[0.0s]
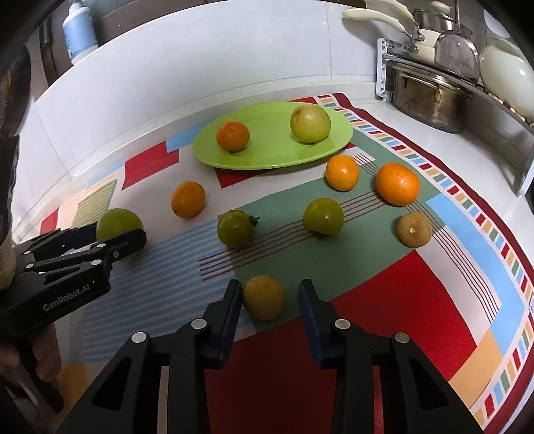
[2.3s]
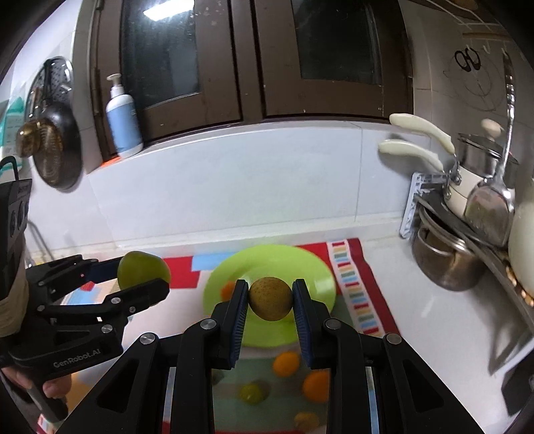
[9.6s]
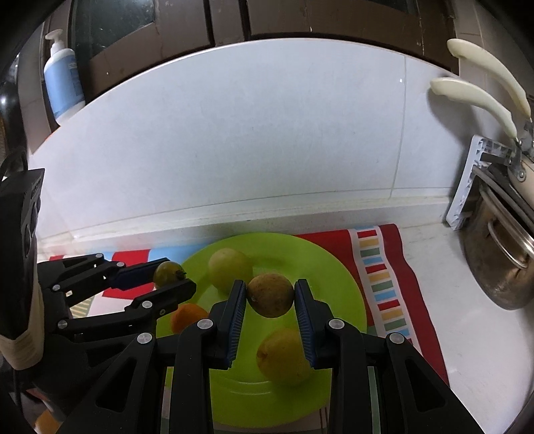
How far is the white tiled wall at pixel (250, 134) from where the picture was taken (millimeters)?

About 199 mm

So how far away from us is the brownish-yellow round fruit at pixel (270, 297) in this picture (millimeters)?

About 106 mm

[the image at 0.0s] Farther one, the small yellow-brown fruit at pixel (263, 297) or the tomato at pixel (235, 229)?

The tomato

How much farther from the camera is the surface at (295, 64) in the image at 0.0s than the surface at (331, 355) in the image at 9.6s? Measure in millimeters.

238 mm

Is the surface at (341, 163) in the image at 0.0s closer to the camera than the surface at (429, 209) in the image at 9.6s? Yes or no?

Yes

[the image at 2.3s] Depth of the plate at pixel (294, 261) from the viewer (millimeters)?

About 385 mm

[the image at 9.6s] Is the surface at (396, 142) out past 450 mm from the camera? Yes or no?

No

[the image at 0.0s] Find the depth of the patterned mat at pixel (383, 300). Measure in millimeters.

About 114 mm

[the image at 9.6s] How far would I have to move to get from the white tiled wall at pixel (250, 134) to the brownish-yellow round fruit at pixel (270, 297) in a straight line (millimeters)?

About 167 mm

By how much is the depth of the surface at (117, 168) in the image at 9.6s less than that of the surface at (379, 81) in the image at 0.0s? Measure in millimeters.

126 mm

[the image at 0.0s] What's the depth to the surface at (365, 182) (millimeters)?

About 187 mm

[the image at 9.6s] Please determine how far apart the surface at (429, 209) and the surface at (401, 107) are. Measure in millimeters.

About 166 mm

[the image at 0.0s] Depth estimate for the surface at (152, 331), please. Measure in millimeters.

About 118 mm

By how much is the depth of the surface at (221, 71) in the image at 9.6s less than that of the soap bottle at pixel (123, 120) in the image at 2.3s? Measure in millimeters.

130 mm

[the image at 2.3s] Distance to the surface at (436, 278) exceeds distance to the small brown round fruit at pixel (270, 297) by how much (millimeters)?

About 181 mm

